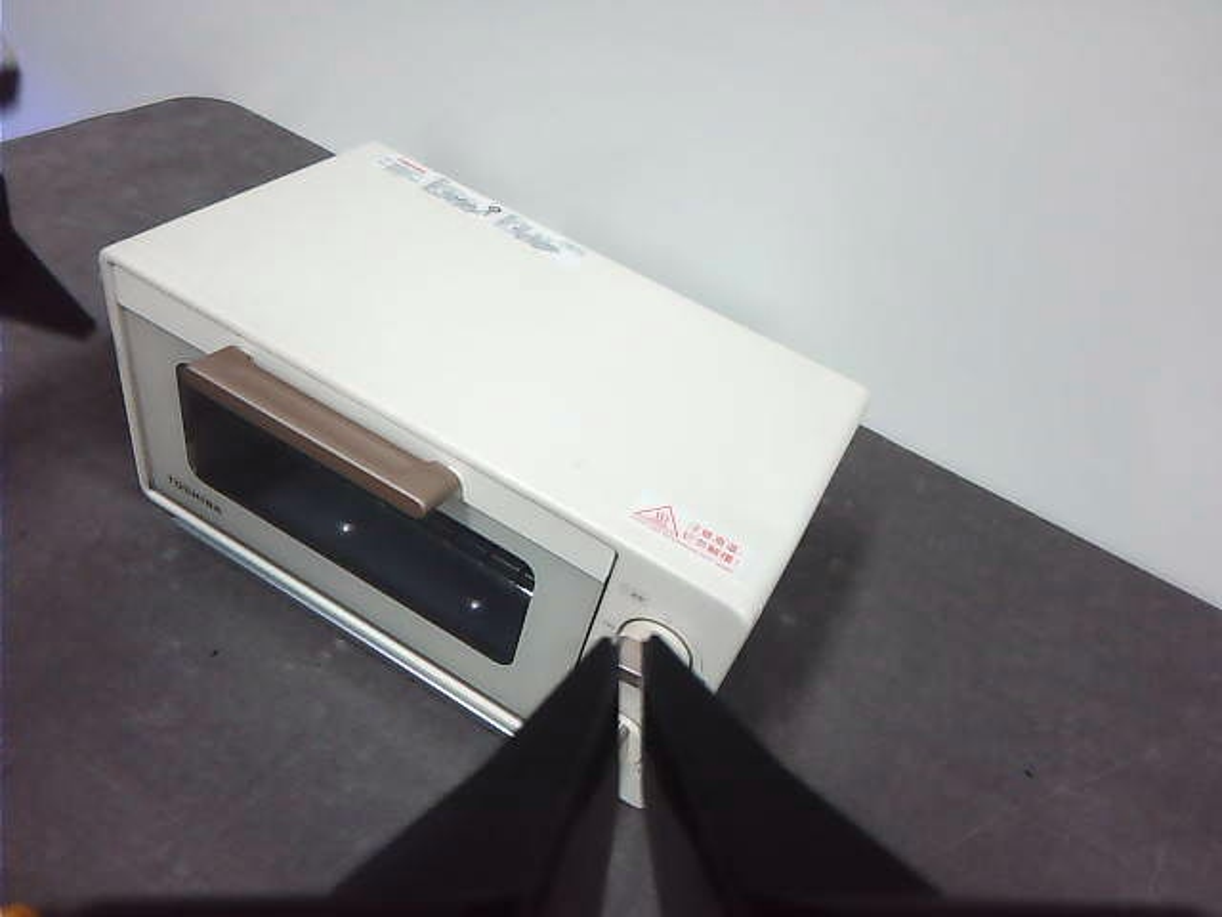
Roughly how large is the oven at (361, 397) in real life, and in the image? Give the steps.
Physical size ~ 35.6 cm
Edge pixels: (101, 266), (767, 601)
Size in pixels = sqrt((767 - 101)**2 + (601 - 266)**2) = 746 px
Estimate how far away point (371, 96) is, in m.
0.877
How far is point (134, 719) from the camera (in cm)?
46.4
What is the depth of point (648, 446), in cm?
41.3
